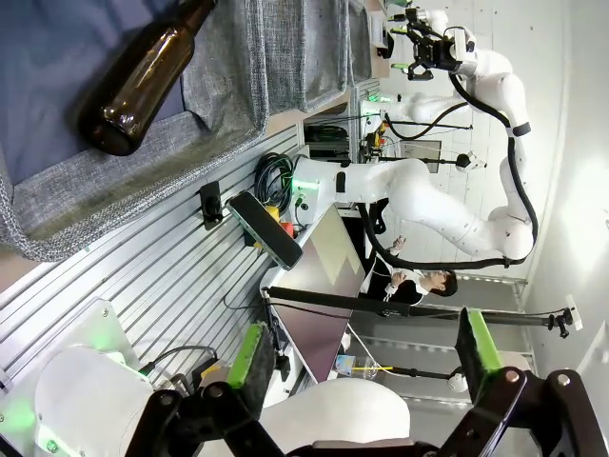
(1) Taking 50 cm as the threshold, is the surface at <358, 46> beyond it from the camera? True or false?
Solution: True.
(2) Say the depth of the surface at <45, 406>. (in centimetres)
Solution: I'd say 28.2 cm.
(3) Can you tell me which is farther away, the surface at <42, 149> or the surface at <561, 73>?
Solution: The surface at <561, 73> is the more distant one.
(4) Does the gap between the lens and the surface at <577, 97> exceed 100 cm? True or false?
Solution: True.
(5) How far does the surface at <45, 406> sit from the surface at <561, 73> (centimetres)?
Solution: Looks like 383.4 cm.
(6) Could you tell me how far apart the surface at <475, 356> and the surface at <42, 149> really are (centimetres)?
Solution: Approximately 27.4 cm.
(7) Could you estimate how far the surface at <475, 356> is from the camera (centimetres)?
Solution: Approximately 10.3 cm.
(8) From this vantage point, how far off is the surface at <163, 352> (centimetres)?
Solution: It's about 52.9 cm away.
